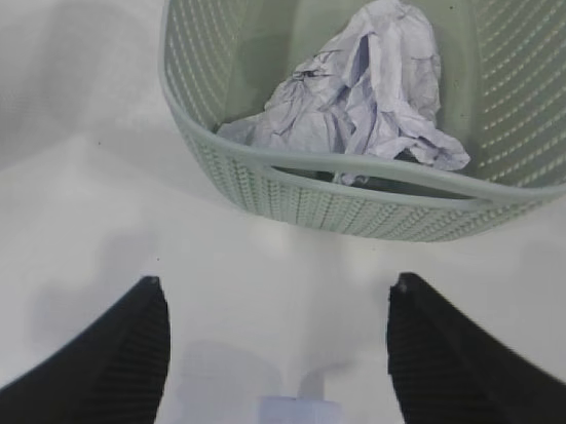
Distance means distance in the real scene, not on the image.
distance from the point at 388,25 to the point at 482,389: 0.171 m
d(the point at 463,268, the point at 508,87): 0.088 m
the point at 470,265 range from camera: 0.233 m
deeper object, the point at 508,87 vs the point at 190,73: The point at 508,87
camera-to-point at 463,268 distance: 0.233 m
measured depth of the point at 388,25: 0.208 m
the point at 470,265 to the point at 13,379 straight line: 0.200 m
